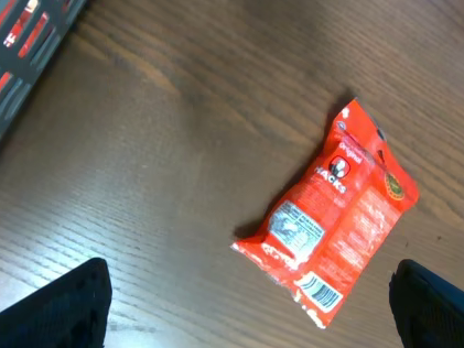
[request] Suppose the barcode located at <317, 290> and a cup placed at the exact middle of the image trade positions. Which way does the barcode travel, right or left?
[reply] left
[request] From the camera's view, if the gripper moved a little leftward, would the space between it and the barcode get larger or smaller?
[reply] larger
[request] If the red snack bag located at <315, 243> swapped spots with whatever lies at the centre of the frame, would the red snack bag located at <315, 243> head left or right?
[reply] left
